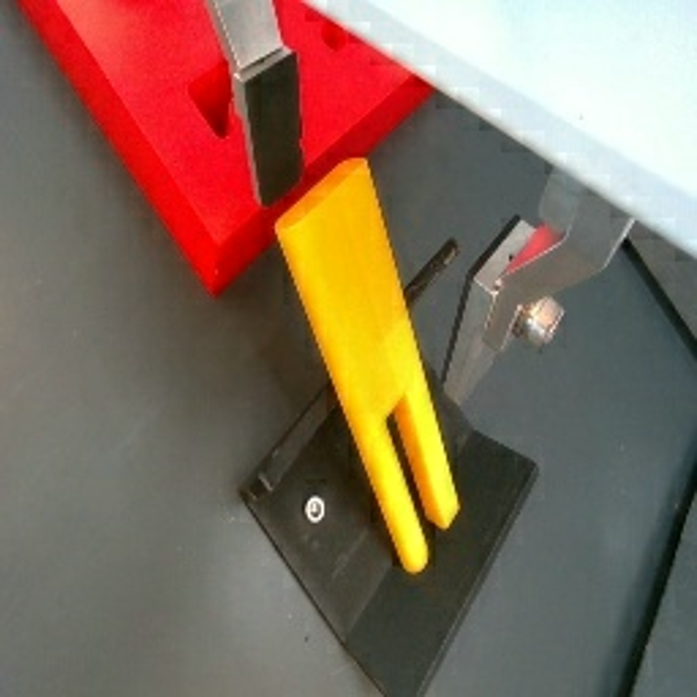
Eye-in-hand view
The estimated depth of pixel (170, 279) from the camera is 226 millimeters.
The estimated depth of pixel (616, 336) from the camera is 327 millimeters.
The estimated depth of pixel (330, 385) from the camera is 181 millimeters.
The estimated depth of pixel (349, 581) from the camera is 215 millimeters.
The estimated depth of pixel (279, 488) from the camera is 214 millimeters.
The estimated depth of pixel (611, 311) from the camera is 331 millimeters.
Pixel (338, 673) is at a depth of 210 millimeters.
